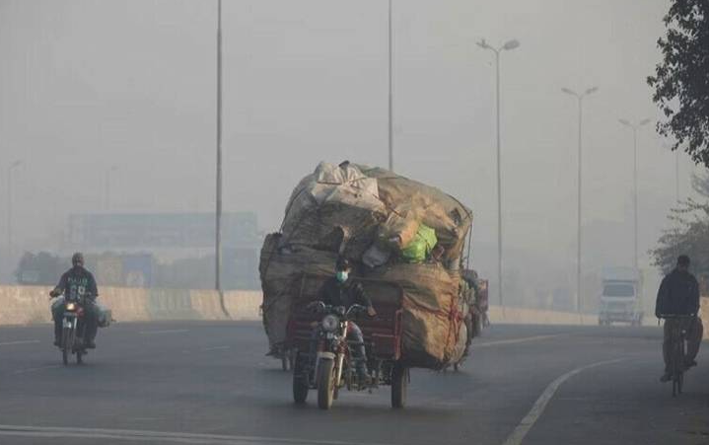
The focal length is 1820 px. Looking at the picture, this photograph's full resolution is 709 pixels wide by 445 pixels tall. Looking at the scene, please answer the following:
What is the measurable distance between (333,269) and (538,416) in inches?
108

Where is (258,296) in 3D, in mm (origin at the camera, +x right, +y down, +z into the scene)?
(-3655, 2826, 69566)

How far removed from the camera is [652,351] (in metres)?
40.4

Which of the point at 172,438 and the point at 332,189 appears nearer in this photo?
the point at 172,438

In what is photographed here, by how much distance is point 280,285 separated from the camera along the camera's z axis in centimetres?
2052

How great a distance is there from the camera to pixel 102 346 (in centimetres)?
3494

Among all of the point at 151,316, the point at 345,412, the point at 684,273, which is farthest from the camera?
the point at 151,316

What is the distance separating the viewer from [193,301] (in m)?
62.4

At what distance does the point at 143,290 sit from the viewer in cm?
5938

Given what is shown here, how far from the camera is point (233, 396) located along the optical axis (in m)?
21.8

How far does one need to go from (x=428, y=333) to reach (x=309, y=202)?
6.46 feet

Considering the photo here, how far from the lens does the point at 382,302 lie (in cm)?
2019

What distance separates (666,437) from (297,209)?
5117 mm

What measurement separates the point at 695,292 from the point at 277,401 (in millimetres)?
6608

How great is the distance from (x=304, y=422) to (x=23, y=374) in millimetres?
8248

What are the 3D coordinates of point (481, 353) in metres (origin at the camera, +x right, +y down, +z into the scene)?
(2.58, 2.66, 36.91)

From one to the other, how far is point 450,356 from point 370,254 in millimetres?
1496

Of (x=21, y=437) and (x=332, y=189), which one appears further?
(x=332, y=189)

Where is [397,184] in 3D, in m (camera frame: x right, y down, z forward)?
(0.51, -0.45, 21.25)

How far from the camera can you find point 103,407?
19143 millimetres

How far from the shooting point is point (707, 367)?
3316 cm

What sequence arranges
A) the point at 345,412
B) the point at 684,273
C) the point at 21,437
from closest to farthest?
1. the point at 21,437
2. the point at 345,412
3. the point at 684,273

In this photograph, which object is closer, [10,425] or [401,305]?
[10,425]
